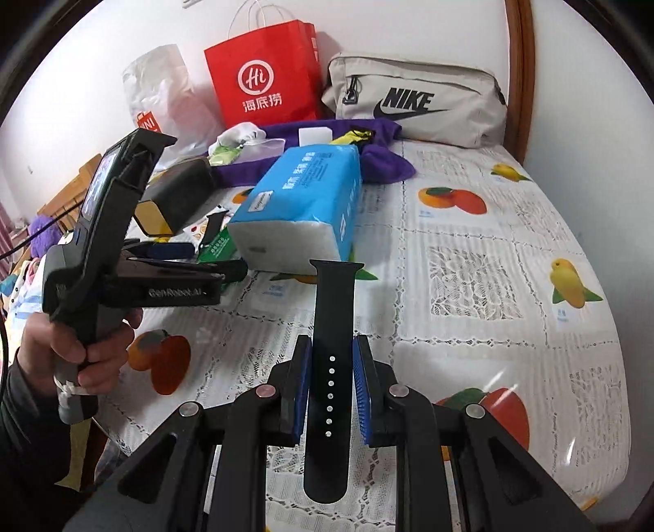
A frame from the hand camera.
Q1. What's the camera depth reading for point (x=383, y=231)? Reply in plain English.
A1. The distance between the lens and point (x=383, y=231) is 23.6 cm.

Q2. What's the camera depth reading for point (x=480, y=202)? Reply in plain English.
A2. The distance between the lens and point (x=480, y=202) is 25.5 cm.

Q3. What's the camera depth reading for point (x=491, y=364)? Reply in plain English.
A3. The distance between the lens and point (x=491, y=364) is 13.7 cm.

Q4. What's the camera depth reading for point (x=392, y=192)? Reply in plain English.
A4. The distance between the lens and point (x=392, y=192) is 27.9 cm.

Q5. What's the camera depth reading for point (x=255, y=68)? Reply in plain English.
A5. The distance between the lens and point (x=255, y=68) is 37.6 cm.

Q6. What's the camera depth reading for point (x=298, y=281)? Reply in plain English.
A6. The distance between the lens and point (x=298, y=281) is 20.6 cm.

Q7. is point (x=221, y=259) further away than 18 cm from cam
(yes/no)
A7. yes

